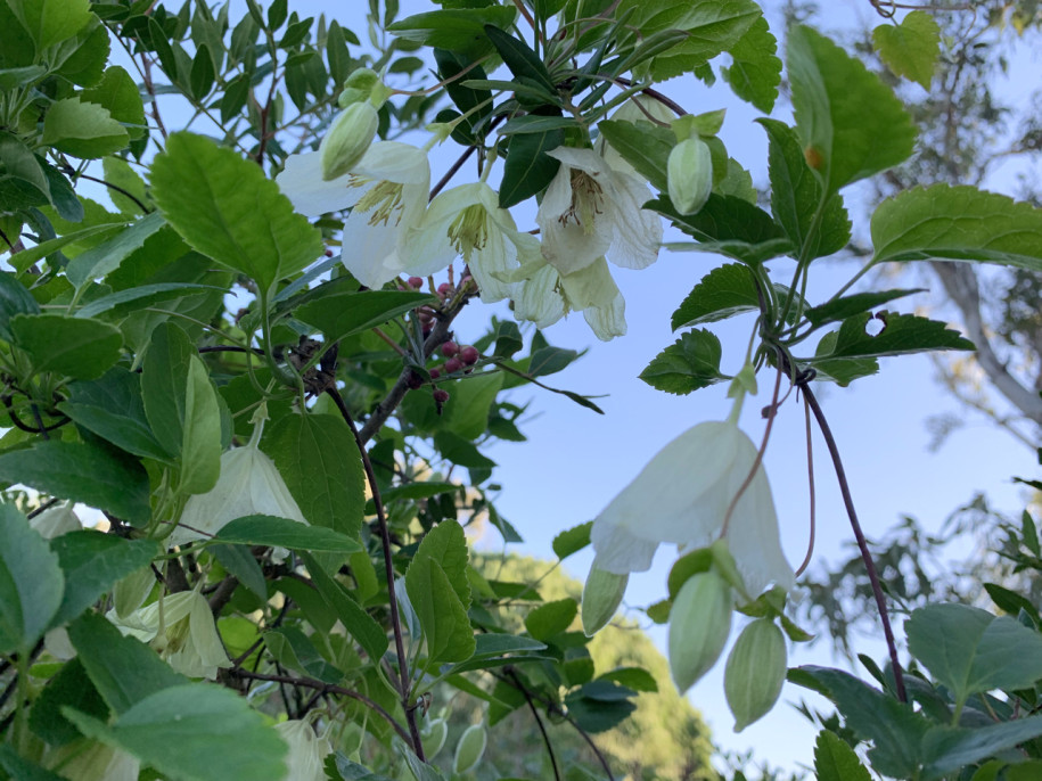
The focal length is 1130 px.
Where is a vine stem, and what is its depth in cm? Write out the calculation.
Pixel: (391, 576)
Edge pixels: (339, 392), (425, 761)
Span in pixels = √((425 - 339)² + (761 - 392)²) = 379 px
True span ≈ 11.3 cm
Depth = focal length × true span / span in pixels = 1130 × 11.3 / 379 = 33.7 cm
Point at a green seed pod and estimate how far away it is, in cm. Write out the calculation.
Pixel: (698, 626)
Edge pixels: (682, 691), (712, 570)
Span in pixels = √((712 - 682)² + (691 - 570)²) = 125 px
True span ≈ 2.6 cm
Depth = focal length × true span / span in pixels = 1130 × 2.6 / 125 = 23.5 cm
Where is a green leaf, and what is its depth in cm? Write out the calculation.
Pixel: (231, 210)
Edge pixels: (158, 155), (302, 266)
Span in pixels = √((302 - 158)² + (266 - 155)²) = 182 px
True span ≈ 4.2 cm
Depth = focal length × true span / span in pixels = 1130 × 4.2 / 182 = 26.1 cm
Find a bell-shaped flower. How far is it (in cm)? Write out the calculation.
Pixel: (697, 509)
Edge pixels: (595, 520), (772, 504)
Span in pixels = √((772 - 595)² + (520 - 504)²) = 178 px
True span ≈ 4.0 cm
Depth = focal length × true span / span in pixels = 1130 × 4.0 / 178 = 25.4 cm
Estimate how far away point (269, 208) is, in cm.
26.5
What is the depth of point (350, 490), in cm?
34.8
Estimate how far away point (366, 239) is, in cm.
36.1
